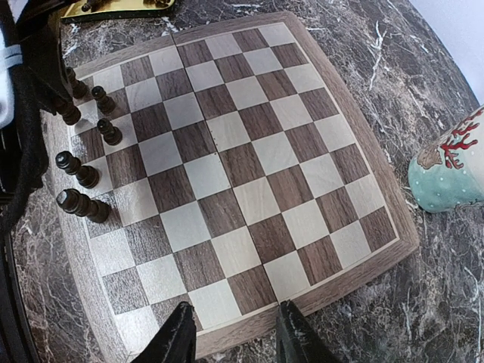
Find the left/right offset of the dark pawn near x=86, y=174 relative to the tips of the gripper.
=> 0.111 metres left
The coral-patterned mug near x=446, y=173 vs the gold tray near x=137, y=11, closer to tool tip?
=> the coral-patterned mug
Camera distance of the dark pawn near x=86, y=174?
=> about 0.172 metres
